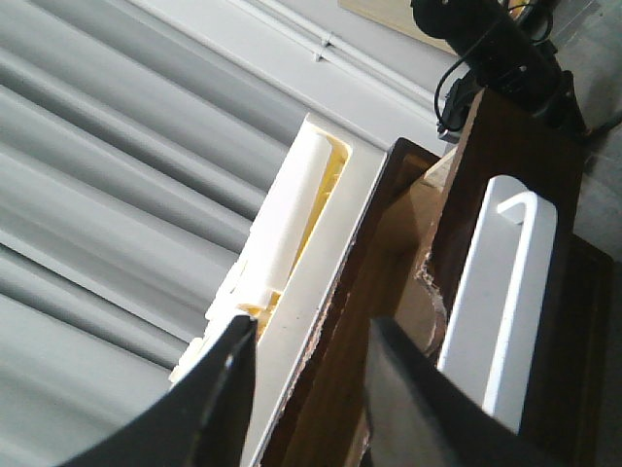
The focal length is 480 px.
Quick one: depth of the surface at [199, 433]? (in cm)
7.0 cm

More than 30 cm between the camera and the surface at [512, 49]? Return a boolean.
True

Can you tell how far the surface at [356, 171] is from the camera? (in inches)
14.3 in

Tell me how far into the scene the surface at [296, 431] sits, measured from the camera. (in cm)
27.3 cm

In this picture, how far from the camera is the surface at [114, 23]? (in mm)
1103 mm

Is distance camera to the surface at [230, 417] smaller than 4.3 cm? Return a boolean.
False

